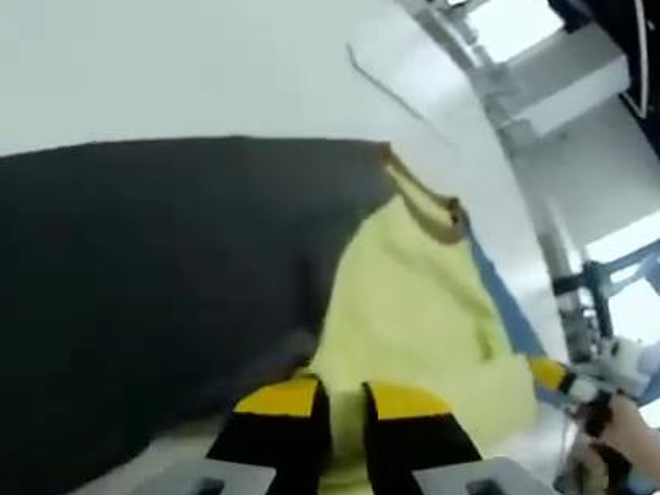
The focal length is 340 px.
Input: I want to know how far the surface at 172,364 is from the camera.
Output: Looks like 103 millimeters.
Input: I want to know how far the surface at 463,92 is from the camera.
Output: Looks like 833 millimeters.
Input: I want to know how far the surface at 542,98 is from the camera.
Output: Looks like 3246 millimeters.
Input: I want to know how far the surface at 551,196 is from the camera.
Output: Looks like 3975 millimeters.
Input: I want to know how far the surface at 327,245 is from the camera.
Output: Looks like 184 millimeters.
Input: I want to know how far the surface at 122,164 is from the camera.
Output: Looks like 116 millimeters.
